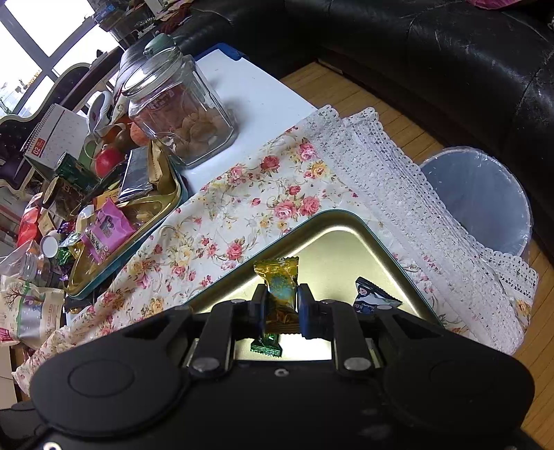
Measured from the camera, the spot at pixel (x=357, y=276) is 25.7 cm away.
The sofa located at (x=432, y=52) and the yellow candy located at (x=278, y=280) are 51.7 cm apart.
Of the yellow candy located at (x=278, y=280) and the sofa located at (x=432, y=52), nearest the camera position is the yellow candy.
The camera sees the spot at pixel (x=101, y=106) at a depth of 52.0 cm.
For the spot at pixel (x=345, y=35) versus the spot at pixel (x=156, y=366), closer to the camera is the spot at pixel (x=156, y=366).
